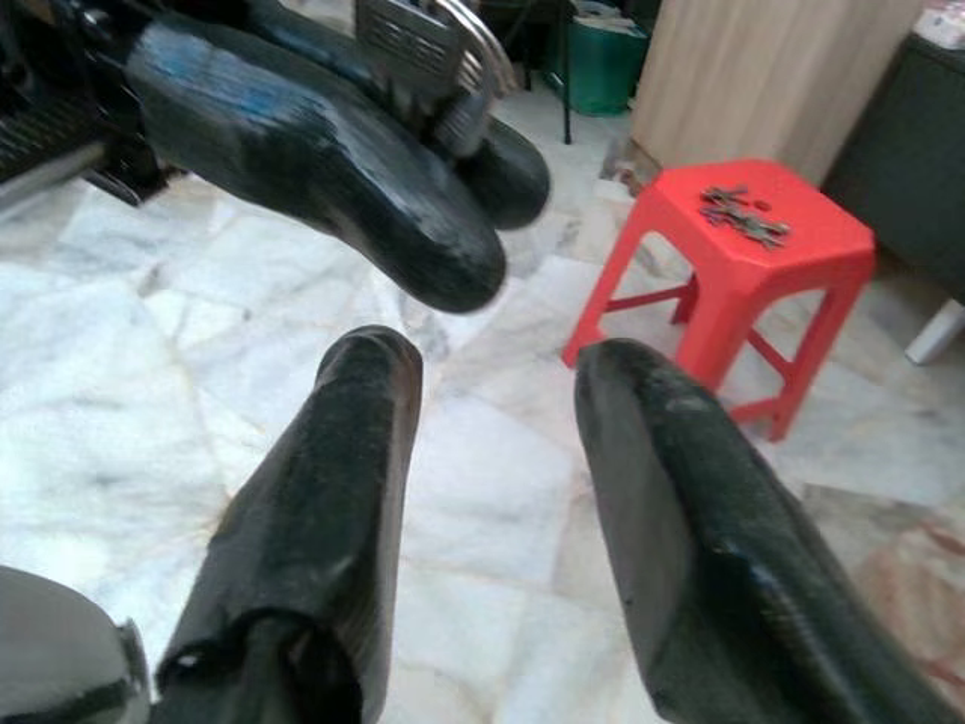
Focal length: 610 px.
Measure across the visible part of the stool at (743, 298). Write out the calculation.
Real size ≈ 39.3 cm
Edges: (619, 238), (832, 341)
Apparent size = √((832 − 619)² + (341 − 238)²) = 237 px
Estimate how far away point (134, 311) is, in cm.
123.2
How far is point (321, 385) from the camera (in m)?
0.08
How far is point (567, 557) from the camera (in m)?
0.94
